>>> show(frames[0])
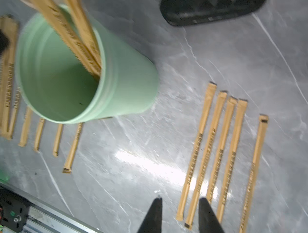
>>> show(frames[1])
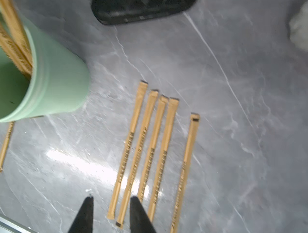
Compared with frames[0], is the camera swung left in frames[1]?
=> No.
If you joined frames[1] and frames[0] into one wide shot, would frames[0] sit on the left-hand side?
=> Yes.
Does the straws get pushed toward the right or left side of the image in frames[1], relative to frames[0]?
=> Left.
